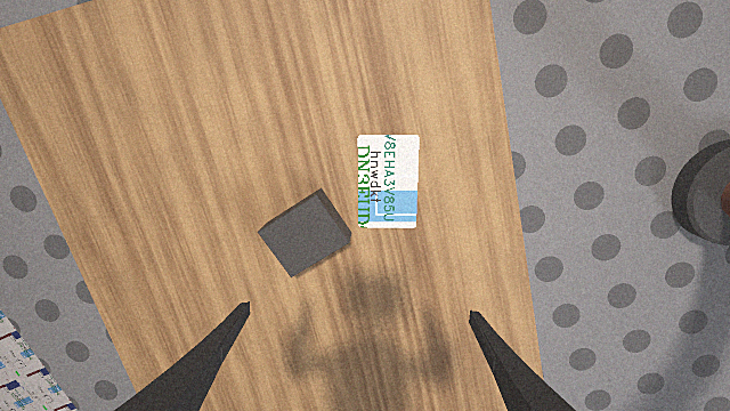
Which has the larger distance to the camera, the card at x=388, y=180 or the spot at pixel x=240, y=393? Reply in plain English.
In this photo, of the card at x=388, y=180 and the spot at pixel x=240, y=393, the more distant one is the spot at pixel x=240, y=393.
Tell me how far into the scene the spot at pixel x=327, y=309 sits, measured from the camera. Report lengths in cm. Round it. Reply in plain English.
The estimated depth of the spot at pixel x=327, y=309 from the camera is 38 centimetres.
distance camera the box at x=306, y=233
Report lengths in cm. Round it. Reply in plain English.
The camera is separated from the box at x=306, y=233 by 32 centimetres.
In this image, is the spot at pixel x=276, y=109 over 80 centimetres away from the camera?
No
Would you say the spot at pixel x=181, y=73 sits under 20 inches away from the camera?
Yes
